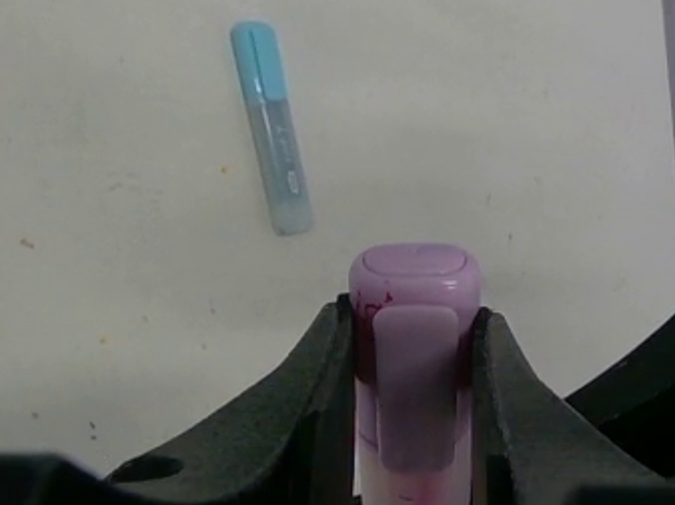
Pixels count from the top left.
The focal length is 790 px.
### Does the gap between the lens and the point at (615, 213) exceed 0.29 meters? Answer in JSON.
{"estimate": true}

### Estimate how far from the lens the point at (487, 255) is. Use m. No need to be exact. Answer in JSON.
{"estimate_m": 0.56}

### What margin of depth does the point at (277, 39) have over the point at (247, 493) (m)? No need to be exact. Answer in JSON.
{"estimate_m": 0.37}

